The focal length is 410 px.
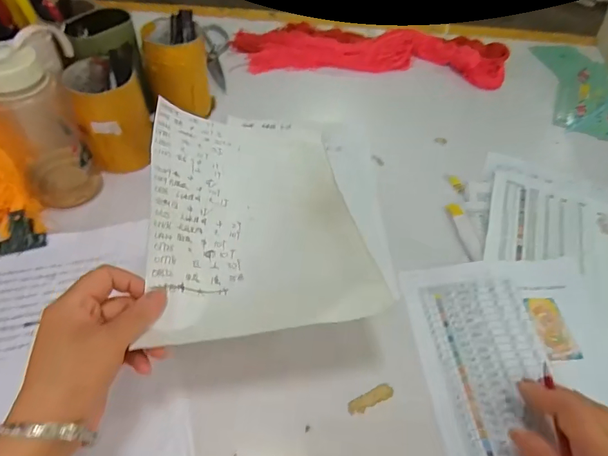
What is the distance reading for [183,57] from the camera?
0.56 meters

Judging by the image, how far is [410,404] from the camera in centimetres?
38.2

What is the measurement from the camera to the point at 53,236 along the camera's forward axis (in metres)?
0.46

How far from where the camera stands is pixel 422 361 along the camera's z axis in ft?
1.35

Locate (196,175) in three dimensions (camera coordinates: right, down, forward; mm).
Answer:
(-117, -57, 445)

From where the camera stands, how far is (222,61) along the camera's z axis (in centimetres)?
72.1

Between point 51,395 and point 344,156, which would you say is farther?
point 344,156

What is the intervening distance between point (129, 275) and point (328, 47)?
1.885ft

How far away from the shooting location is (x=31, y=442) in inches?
9.90

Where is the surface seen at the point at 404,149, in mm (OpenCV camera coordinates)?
(149, -116, 609)

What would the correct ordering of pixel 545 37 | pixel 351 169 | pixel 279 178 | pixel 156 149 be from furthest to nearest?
pixel 545 37 > pixel 351 169 > pixel 279 178 > pixel 156 149

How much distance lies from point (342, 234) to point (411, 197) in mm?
179

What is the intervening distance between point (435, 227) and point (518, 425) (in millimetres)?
234

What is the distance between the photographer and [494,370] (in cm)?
40.0

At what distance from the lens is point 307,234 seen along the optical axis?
1.386 ft

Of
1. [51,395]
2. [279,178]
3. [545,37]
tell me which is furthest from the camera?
[545,37]

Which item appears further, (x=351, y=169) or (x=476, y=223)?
(x=351, y=169)

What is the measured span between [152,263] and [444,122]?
49.9 cm

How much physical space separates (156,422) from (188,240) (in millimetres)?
161

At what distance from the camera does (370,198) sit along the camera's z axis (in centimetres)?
54.9

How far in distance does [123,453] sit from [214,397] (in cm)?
8.1

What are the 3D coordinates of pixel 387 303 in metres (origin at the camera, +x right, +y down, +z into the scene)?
(0.071, 0.064, 0.351)

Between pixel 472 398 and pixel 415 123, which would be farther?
pixel 415 123
